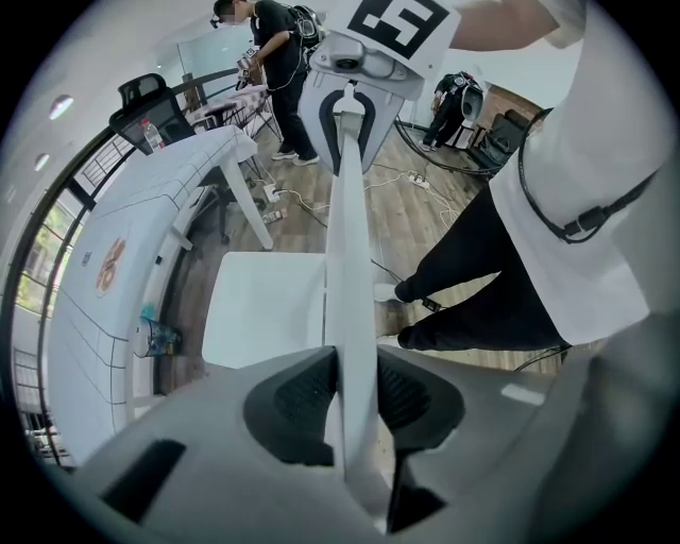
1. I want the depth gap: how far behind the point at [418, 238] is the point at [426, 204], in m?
0.20
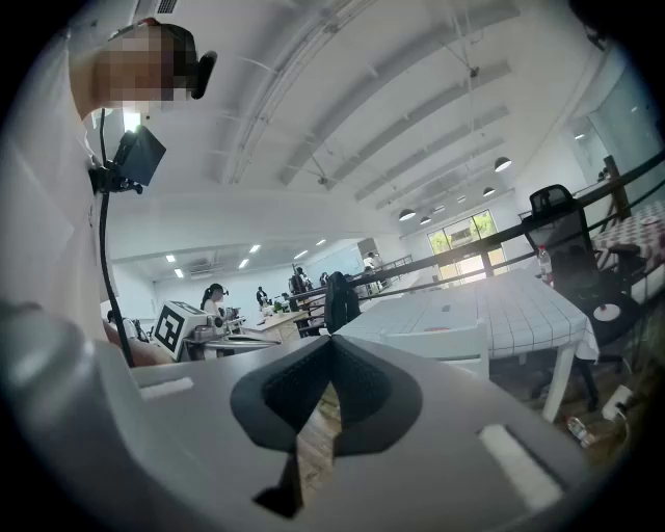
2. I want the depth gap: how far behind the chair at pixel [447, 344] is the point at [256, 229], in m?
2.52
